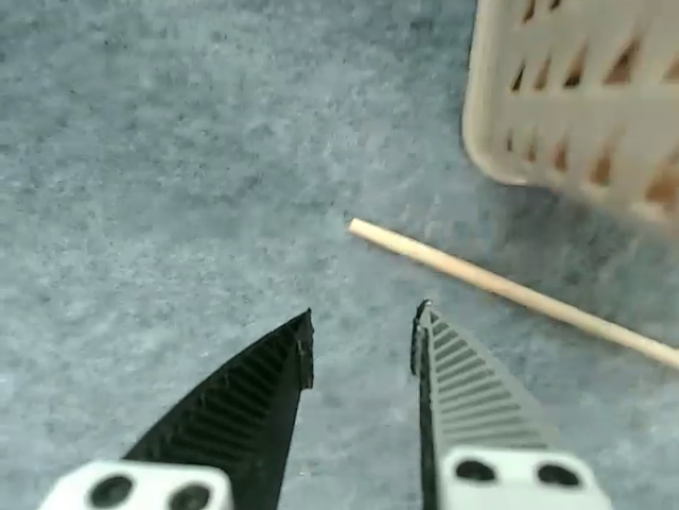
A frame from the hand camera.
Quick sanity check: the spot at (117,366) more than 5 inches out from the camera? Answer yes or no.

Yes

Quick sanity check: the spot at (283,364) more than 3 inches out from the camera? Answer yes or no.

Yes

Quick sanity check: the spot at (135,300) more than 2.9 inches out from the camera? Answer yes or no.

Yes

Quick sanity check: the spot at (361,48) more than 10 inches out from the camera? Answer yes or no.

No

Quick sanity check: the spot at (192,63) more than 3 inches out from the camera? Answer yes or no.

Yes

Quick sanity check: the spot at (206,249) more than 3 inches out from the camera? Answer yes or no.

Yes

